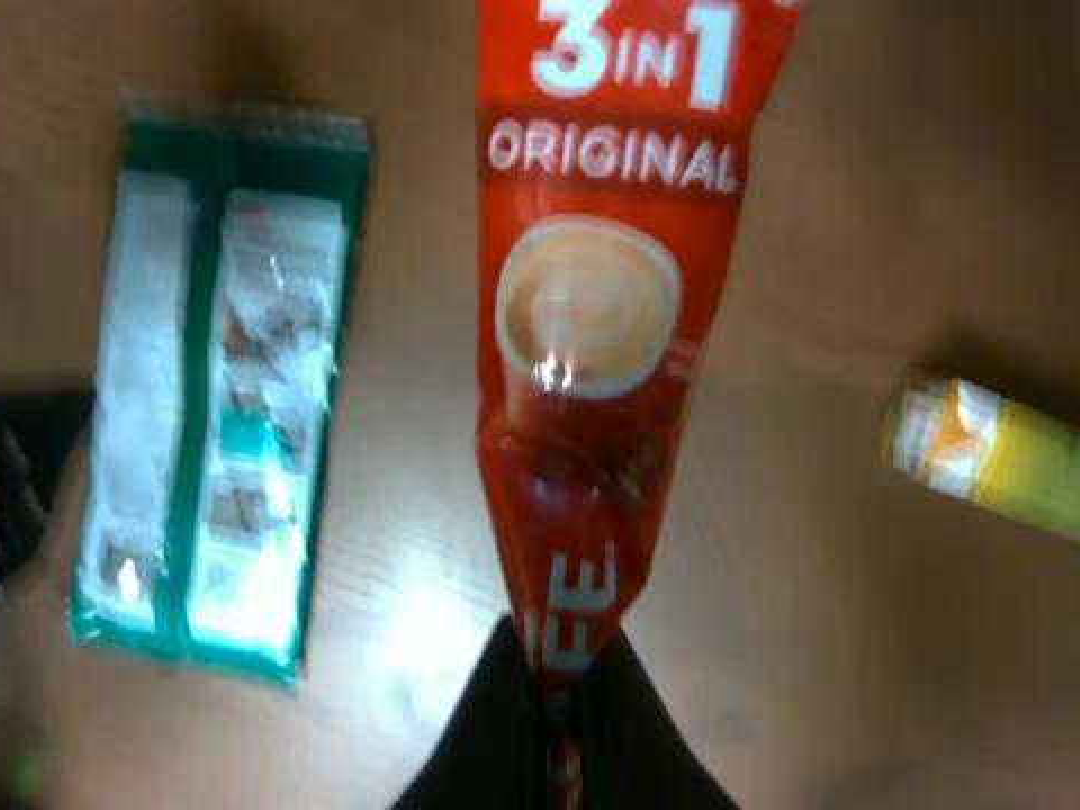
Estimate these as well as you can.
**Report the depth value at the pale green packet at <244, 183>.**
38.0 cm

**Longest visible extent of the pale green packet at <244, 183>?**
30.9 cm

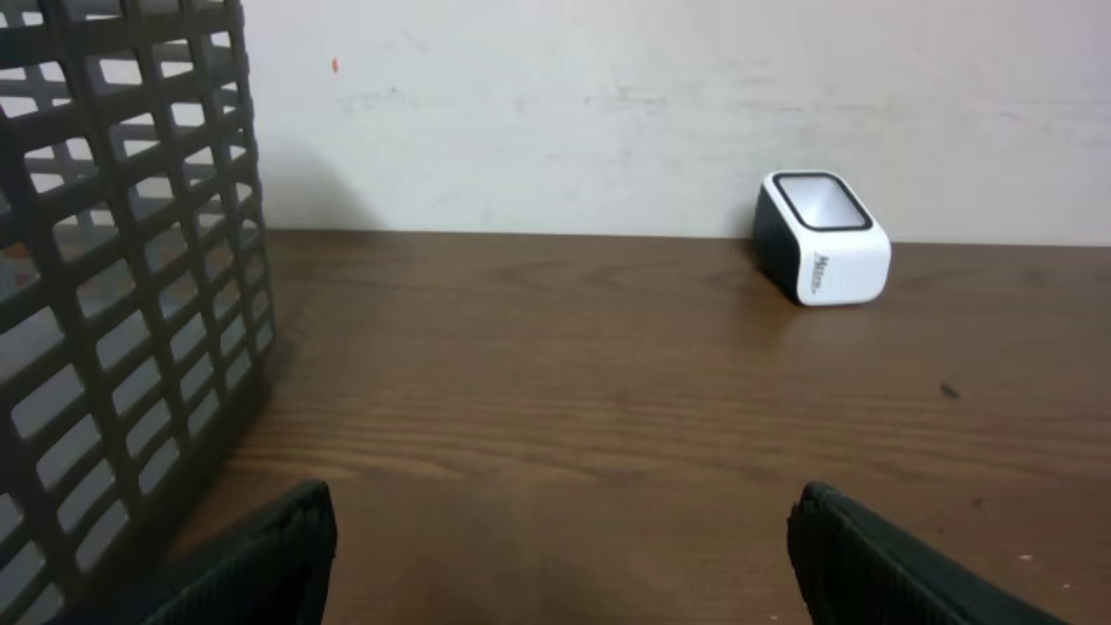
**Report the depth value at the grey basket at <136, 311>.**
22.4 cm

